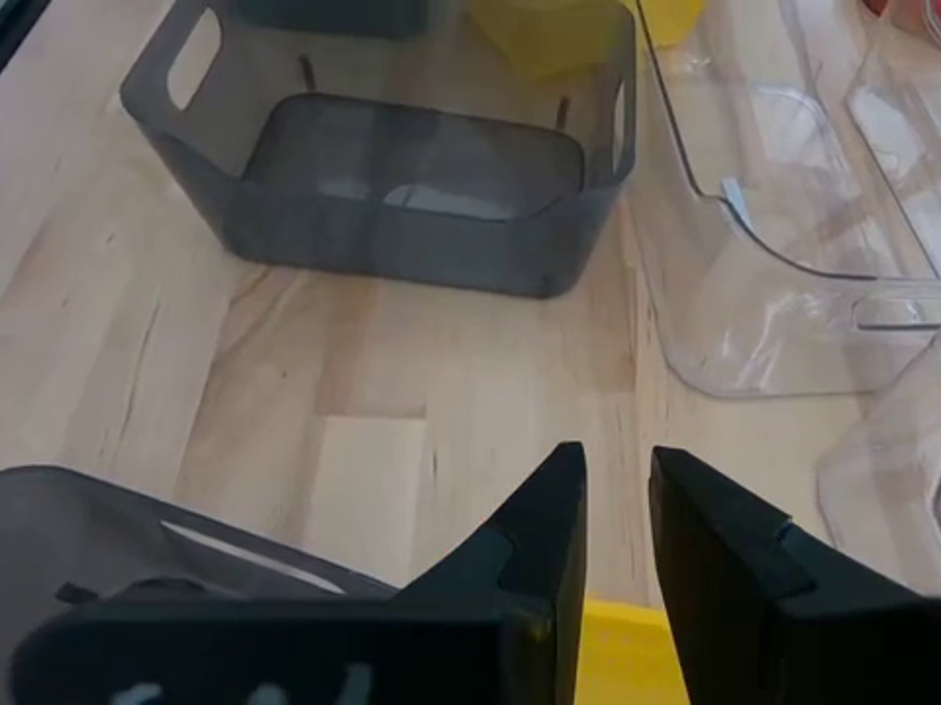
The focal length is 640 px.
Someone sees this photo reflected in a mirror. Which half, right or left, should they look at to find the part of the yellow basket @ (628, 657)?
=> left
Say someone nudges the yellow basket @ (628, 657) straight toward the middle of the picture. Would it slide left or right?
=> left
